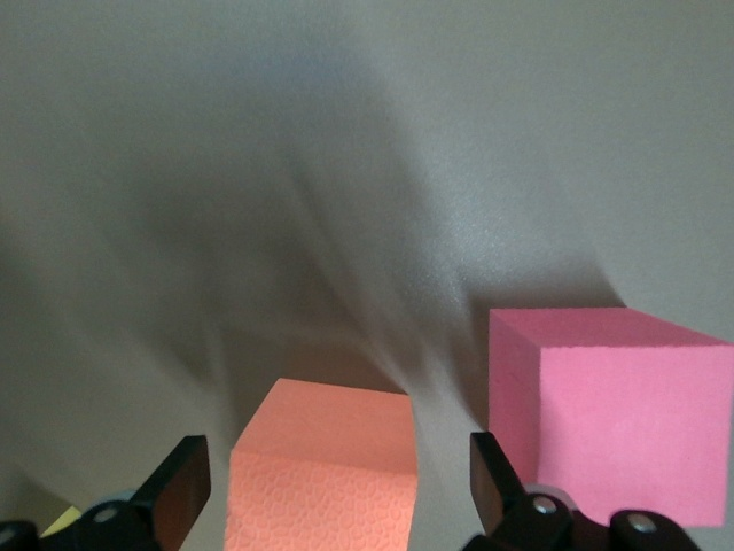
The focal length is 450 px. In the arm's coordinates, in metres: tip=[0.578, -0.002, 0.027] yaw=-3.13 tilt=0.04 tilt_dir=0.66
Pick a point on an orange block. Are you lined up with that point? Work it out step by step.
Orange block: pixel (326, 458)
Going straight down, the gripper lands at: (340, 438)
Error right in the image ≈ -0.002 m
Error up in the image ≈ 0.007 m (measured in the arm's xy plane; from this camera angle, the point appears below the landing spot)
Image right, in the arm's axes = (cos(yaw), sin(yaw)) = (cos(-3.13), sin(-3.13)) = (-1.000, -0.012)
Image up, in the arm's axes = (-sin(yaw), cos(yaw)) = (0.012, -1.000)
Move = error right × image right + error up × image up = -0.002 × (-1.000, -0.012) + 0.007 × (0.012, -1.000) = (0.002, -0.007) m
Target = tip + move = (0.578, -0.002) + (0.002, -0.007) = (0.580, -0.009) m
Length of the move = √(0.002² + (-0.007)²) = 0.007 m
Lined up (within 0.02 m)? 0.007 < 0.02, so yes
